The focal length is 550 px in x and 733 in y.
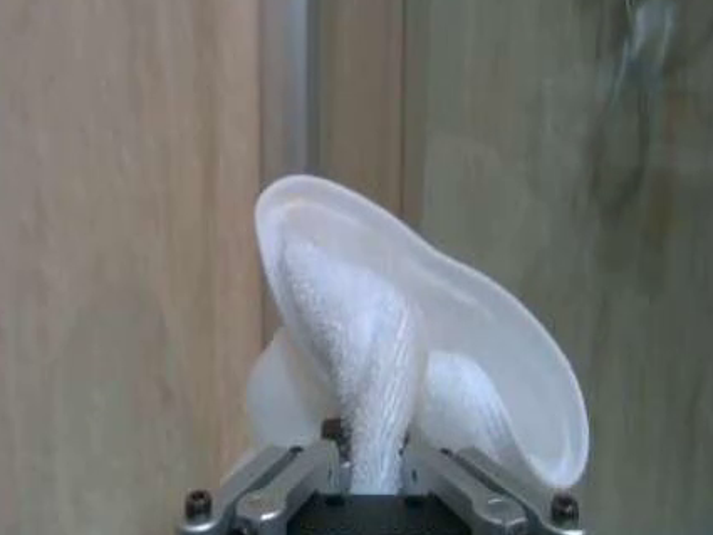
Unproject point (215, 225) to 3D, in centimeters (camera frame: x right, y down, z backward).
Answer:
(-10.1, -2.3, -39.8)

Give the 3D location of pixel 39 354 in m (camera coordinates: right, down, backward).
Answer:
(-0.148, 0.031, -0.253)

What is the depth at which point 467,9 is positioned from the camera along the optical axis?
48.8cm

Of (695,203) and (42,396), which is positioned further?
(695,203)

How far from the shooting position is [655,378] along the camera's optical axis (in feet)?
1.413

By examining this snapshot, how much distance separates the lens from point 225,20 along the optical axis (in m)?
0.388

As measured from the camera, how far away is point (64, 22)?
0.824 feet

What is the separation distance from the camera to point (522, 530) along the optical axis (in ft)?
0.408

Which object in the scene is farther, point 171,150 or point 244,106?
point 244,106

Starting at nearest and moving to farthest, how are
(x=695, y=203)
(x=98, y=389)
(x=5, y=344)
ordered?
(x=5, y=344)
(x=98, y=389)
(x=695, y=203)

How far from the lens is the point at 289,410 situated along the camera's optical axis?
204mm

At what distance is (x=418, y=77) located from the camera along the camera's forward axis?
1.577 feet

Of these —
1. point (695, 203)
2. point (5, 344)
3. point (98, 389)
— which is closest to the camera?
point (5, 344)

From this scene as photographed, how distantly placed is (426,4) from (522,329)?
0.307 m

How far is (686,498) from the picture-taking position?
430 millimetres

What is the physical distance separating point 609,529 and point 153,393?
367 millimetres

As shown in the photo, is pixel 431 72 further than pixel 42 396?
Yes

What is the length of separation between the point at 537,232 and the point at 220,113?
301mm

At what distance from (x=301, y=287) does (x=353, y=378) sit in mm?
32

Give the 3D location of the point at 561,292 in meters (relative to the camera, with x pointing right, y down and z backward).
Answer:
(0.178, 0.016, -0.479)

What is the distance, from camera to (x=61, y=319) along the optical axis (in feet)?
0.870

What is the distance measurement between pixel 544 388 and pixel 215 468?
11.31 inches

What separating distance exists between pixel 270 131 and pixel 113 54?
0.586 ft
